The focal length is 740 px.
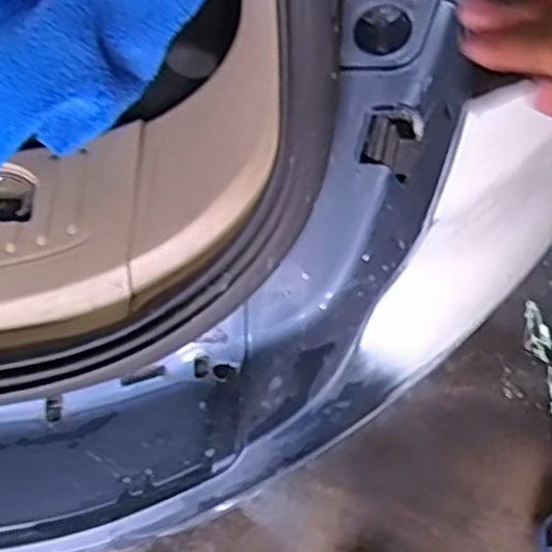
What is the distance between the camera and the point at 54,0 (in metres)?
0.495

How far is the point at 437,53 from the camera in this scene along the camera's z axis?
1.240 ft

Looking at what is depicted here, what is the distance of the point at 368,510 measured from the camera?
1.266 meters

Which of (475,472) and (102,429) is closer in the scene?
(102,429)

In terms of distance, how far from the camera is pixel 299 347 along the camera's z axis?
54.1 centimetres

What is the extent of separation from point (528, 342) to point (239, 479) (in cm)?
99.9

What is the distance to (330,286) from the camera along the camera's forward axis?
531mm

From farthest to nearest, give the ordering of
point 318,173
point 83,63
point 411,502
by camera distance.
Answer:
point 411,502, point 83,63, point 318,173

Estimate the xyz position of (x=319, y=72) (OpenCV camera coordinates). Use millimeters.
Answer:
(21, -98, 360)

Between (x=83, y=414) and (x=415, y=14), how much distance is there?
35.4 centimetres

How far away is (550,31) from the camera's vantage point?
30.3 cm

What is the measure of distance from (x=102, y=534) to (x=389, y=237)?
0.954 feet

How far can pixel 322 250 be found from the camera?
0.513m

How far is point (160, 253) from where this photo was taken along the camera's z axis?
52.2 centimetres

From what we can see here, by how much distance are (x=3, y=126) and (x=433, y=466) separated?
0.995 m

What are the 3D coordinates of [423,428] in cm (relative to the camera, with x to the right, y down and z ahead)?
(26.4, 27.3, 129.7)

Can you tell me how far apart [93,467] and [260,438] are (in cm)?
11.9

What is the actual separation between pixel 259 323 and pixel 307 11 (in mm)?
254

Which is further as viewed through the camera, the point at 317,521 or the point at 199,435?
the point at 317,521

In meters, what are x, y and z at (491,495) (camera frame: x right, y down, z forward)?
(0.375, 0.383, 1.252)

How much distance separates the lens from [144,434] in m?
0.540

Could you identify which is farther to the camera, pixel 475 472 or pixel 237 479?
pixel 475 472

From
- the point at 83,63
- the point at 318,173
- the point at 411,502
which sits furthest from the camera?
the point at 411,502
